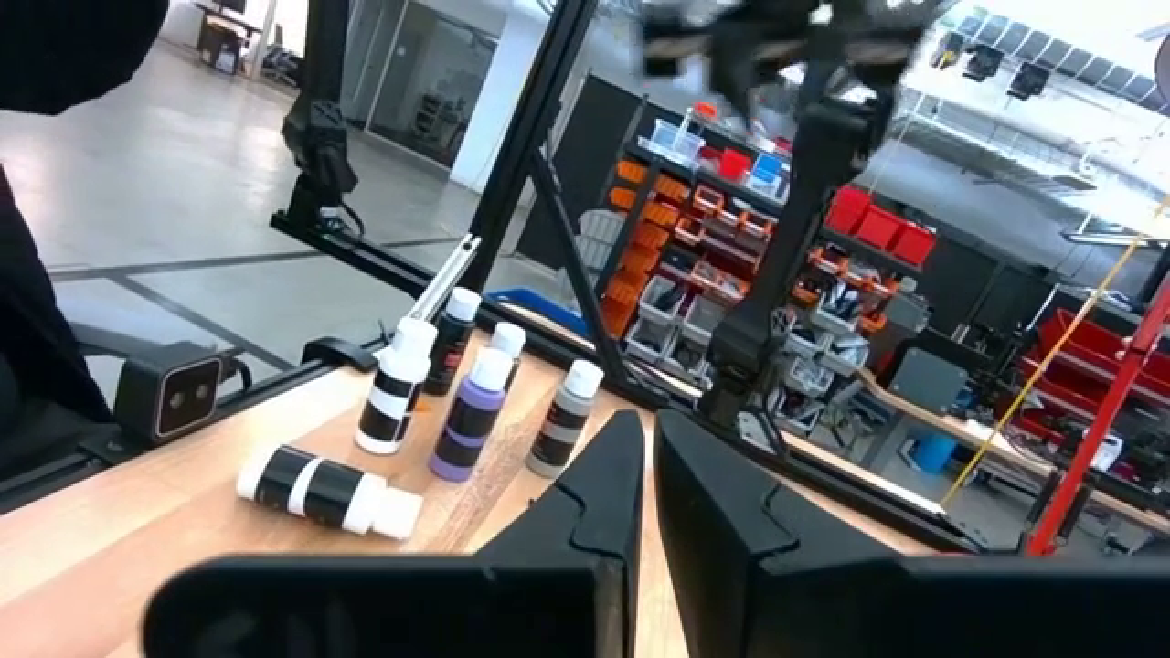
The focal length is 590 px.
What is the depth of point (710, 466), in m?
0.08
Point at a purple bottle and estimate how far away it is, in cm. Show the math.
Pixel: (478, 404)
Opposite edges: (447, 480), (498, 351)
Size in pixels = √((498 − 447)² + (480 − 351)²) = 139 px
Physical size ≈ 10.4 cm
Distance = focal length × physical size / size in pixels = 590 × 10.4 / 139 = 44.1 cm
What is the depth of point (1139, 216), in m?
3.86
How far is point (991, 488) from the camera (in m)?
3.96
